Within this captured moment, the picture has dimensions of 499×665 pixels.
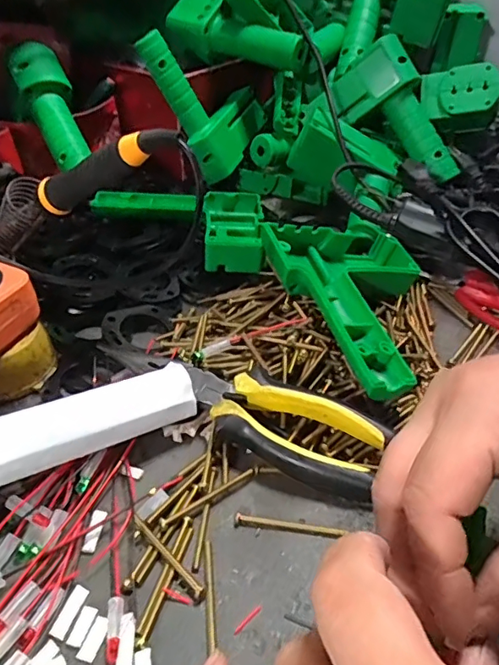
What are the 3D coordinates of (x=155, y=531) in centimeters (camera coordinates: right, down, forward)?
(-4.7, 9.9, 25.5)

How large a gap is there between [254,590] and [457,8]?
603 mm

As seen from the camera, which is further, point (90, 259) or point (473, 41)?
point (473, 41)

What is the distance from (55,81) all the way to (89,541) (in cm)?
42.7

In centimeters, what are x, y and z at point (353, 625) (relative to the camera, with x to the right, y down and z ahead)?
(2.5, 6.9, 12.1)

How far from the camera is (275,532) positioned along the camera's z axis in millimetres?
258

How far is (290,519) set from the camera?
26.3 cm

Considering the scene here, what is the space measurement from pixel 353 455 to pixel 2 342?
0.215 meters

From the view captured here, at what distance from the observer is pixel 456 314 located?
1.310 ft

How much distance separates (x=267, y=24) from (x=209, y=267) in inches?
11.75

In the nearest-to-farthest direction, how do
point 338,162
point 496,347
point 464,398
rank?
1. point 464,398
2. point 496,347
3. point 338,162

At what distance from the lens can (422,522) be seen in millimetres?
156

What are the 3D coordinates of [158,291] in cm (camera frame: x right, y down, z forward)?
(-7.2, -3.3, 40.6)

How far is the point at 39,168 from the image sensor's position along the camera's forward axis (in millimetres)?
534

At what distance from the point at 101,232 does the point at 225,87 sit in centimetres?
27.1

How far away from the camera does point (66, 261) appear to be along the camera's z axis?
16.38 inches

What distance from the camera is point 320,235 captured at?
38.9cm

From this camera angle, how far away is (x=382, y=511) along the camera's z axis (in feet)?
0.584

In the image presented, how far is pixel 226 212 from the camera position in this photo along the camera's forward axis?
0.487 m

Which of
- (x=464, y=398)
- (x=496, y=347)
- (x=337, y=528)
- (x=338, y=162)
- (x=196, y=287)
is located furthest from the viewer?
(x=338, y=162)

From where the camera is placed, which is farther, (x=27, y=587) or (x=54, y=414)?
(x=54, y=414)

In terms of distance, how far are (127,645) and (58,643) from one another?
0.099 feet
